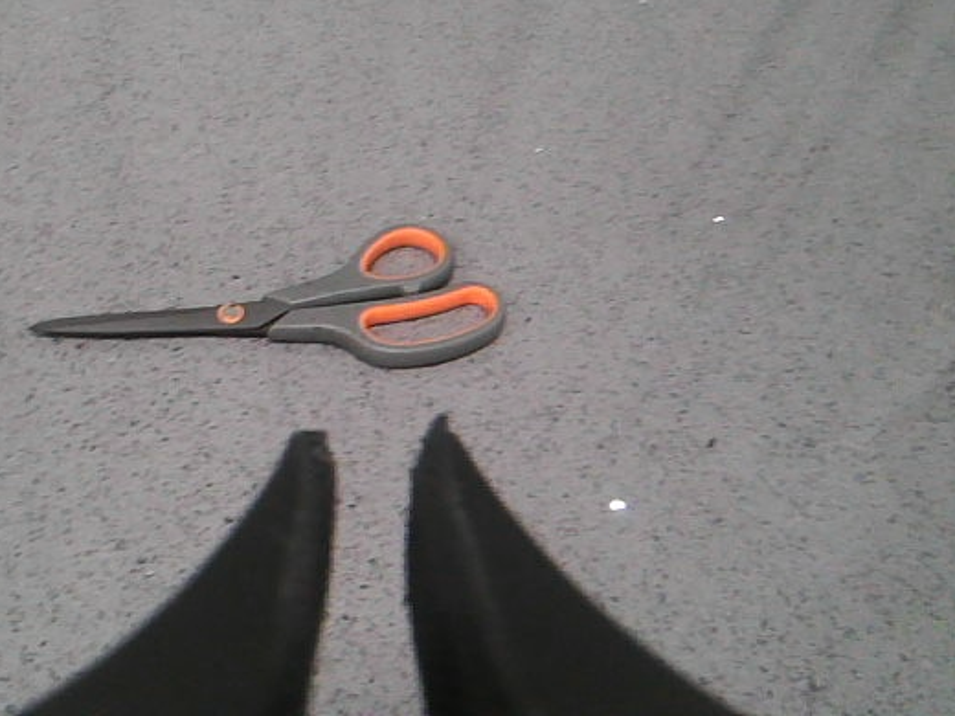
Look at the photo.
(1) What is the projected distance from the fingertips to the scissors handle near (x=344, y=325) along the approach direction? Report lengths in cm. Reply in plain English.
Solution: About 24.7 cm along the axis.
(2) left/right distance from the fingertips to the scissors handle near (x=344, y=325)
Report lengths in cm. Reply in plain English.
Solution: Roughly 1.0 cm to the left.
